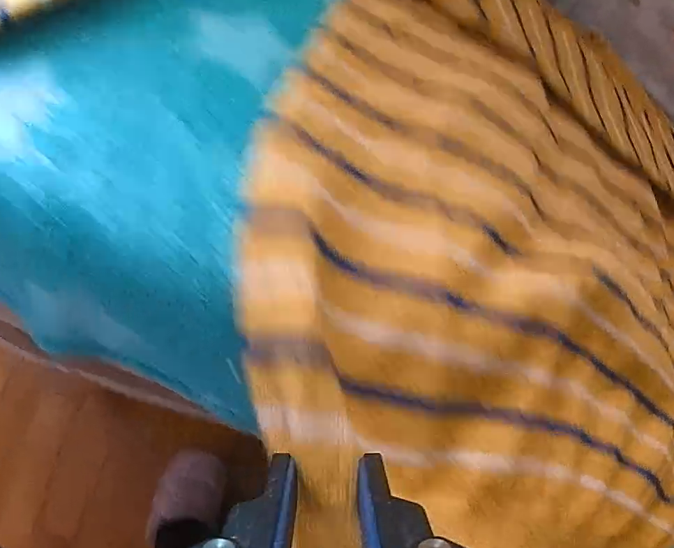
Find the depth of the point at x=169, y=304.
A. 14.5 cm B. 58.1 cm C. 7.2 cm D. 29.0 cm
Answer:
A
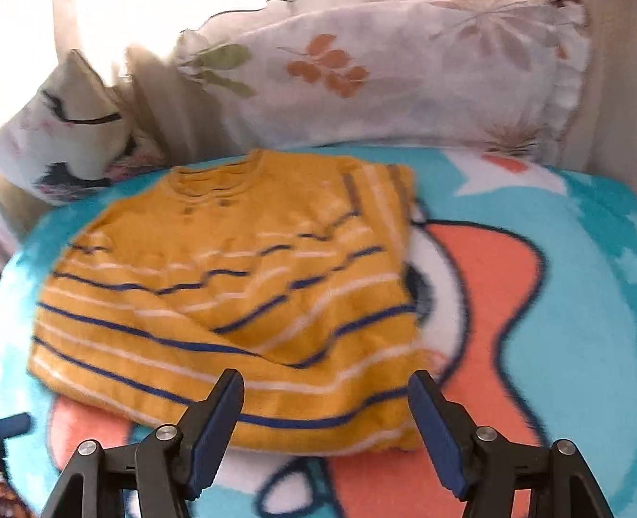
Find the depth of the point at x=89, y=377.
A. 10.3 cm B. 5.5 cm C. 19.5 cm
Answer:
C
